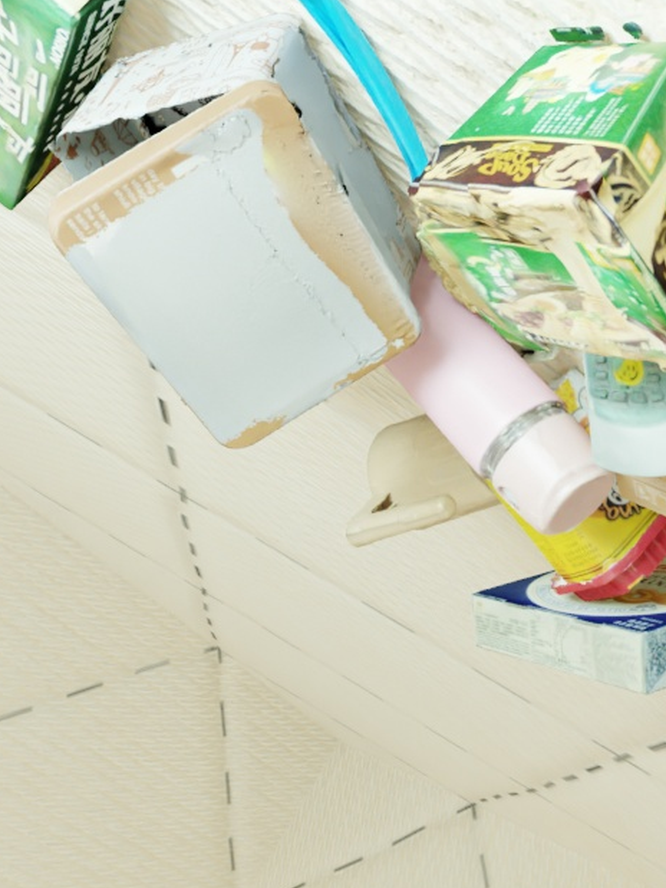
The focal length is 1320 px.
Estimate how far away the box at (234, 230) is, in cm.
69.5
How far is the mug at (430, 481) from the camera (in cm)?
95.5
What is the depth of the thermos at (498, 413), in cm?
79.5
